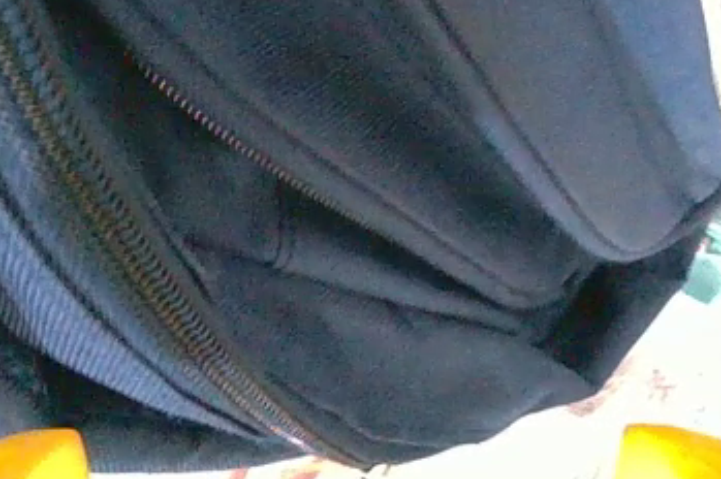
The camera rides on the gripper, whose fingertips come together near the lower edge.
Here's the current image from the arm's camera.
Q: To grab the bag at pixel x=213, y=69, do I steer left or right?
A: left
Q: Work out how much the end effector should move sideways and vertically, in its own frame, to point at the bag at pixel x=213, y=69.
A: left: 1.9 cm, up: 3.4 cm
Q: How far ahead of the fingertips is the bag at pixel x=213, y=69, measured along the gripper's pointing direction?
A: 4.2 cm
